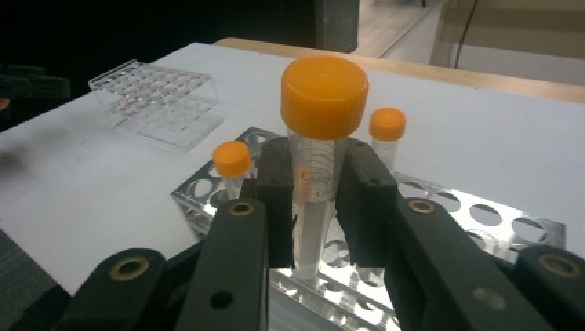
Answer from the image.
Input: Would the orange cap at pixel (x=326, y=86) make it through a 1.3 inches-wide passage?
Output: yes
